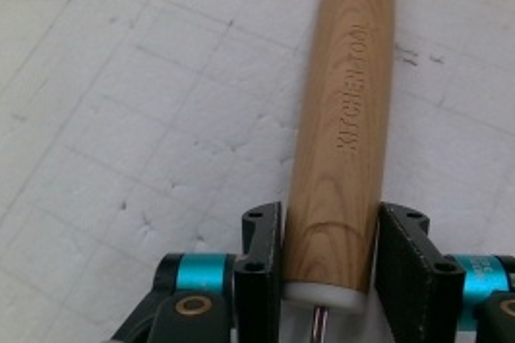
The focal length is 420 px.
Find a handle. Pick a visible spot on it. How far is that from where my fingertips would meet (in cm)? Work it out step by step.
Where the fingertips would meet: at (328, 242), depth ~ 11.2 cm
Handle: at (345, 132), depth ~ 9.3 cm
Ahead = object depth - fingertip depth = 9.3 - 11.2 = -1.9 cm
Right of the fingertips ~ 0.2 cm
Down from the fingertips ~ -2.5 cm
Total distance = sqrt(ahead**2 + right**2 + down**2) = sqrt((-1.9)**2 + 0.2**2 + (-2.5)**2) = 3.1 cm
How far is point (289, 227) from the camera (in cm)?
8.9
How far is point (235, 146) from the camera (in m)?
0.12
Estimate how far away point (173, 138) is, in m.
0.13
